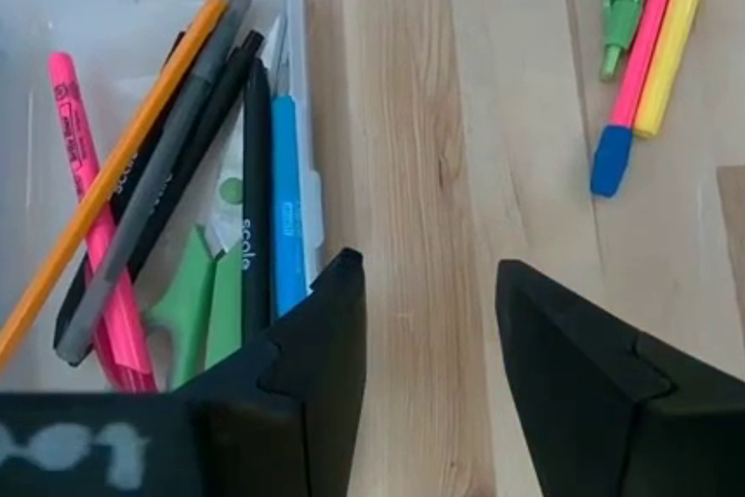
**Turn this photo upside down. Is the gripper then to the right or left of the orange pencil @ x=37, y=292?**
left

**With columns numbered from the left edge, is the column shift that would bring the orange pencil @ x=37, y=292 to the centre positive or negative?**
positive

